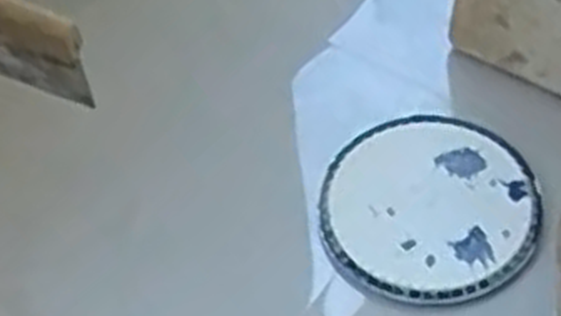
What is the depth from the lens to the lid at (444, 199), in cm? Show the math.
Edge pixels: (317, 213), (543, 213)
Physical span parallel to the image plane ≈ 31.2 cm
Apparent span = 543 − 317 = 226 px
Focal length ≈ 1060 px
Depth = focal length × physical span / apparent span = 1060 × 31.2 / 226 = 146.3 cm
